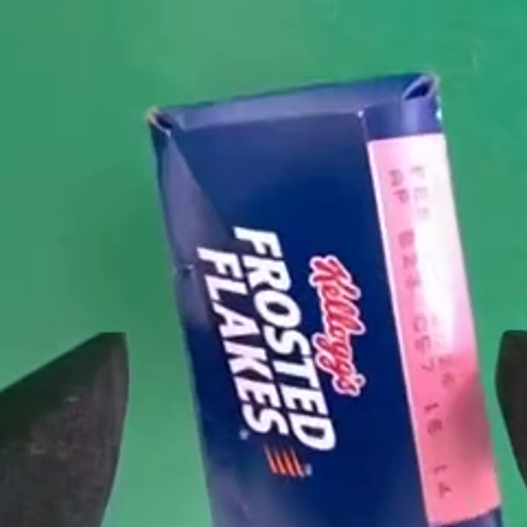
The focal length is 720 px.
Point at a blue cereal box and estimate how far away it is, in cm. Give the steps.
Location: (322, 296)
Edge pixels: (190, 354), (468, 311)
Apparent size = √((468 - 190)² + (354 - 311)²) = 281 px
True size ≈ 3.7 cm
Depth = focal length × true size / apparent size = 720 × 3.7 / 281 = 9.5 cm
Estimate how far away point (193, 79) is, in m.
0.225
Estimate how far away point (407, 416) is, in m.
0.093
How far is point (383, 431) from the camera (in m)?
0.093
